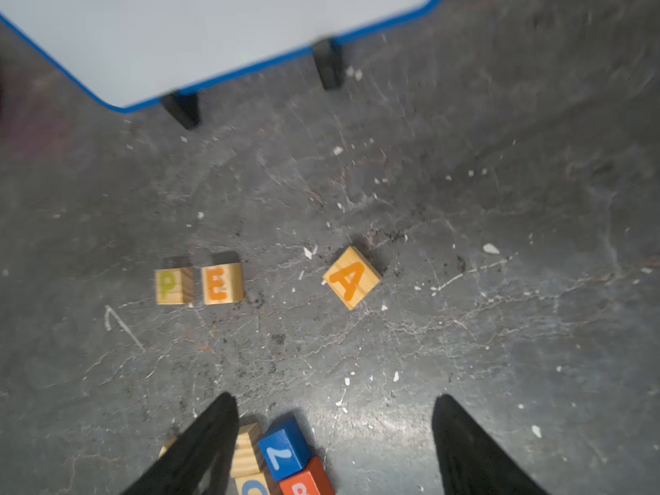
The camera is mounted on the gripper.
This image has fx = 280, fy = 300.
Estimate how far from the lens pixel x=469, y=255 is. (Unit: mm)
176
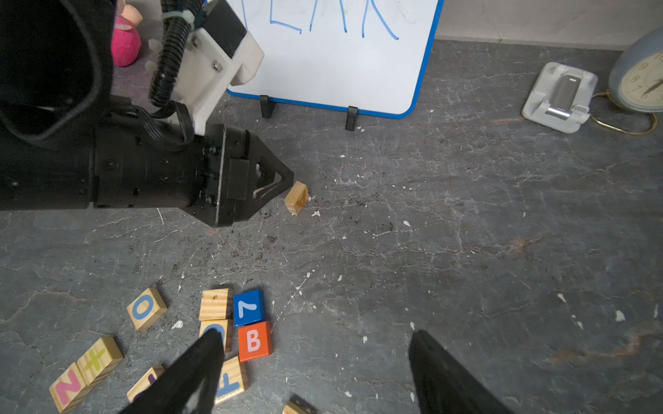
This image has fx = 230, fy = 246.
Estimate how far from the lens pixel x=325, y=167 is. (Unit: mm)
326
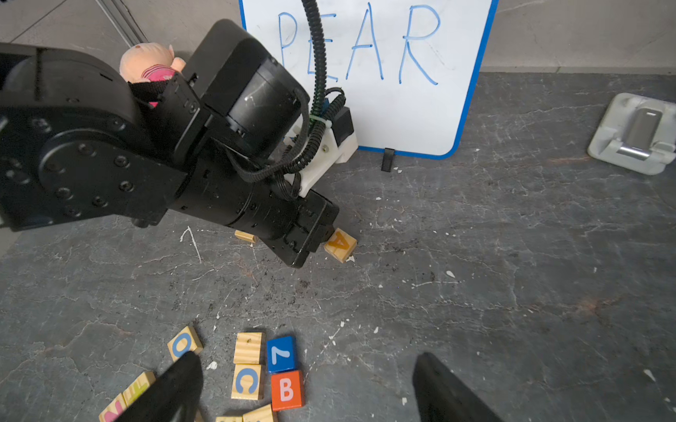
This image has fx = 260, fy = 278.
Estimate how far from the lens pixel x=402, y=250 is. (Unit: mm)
327
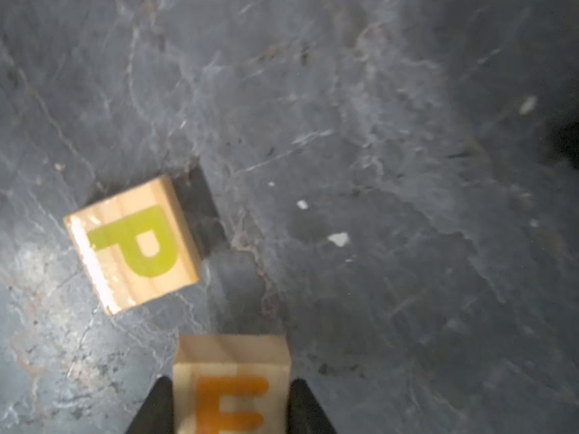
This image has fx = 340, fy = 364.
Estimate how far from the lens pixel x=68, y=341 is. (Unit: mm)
107
